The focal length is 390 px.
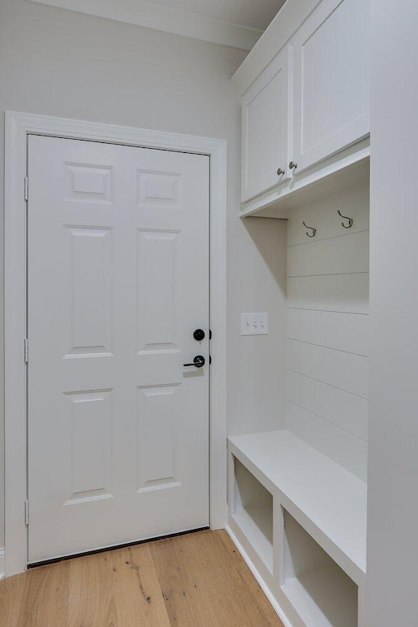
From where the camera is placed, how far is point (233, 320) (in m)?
2.09

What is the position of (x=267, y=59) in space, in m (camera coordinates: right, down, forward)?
(0.25, -1.11, 1.66)

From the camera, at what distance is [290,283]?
2.14m

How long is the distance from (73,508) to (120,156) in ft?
5.50

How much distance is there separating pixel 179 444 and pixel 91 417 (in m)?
0.47

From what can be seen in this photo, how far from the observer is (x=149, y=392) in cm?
198

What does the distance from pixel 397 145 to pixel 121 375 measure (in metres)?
1.52

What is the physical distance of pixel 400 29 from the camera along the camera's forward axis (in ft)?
2.66

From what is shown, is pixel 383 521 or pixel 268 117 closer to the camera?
pixel 383 521

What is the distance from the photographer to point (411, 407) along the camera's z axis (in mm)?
835

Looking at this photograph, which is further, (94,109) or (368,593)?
(94,109)

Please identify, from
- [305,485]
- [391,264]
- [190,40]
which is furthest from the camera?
[190,40]

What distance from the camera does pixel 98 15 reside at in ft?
5.81

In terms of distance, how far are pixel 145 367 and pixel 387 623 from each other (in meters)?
1.32

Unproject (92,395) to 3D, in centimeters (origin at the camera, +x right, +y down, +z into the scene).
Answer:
(-56, 39, 189)

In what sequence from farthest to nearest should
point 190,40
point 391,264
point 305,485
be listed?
point 190,40
point 305,485
point 391,264

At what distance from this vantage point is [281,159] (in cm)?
159

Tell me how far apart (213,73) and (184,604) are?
8.02ft

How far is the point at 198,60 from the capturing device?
196cm

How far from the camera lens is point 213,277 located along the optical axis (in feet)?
6.66

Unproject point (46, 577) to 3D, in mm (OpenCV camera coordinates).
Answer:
(-708, 1147, 1767)

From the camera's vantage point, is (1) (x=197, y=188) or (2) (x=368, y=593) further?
(1) (x=197, y=188)

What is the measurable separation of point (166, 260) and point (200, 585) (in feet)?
4.73
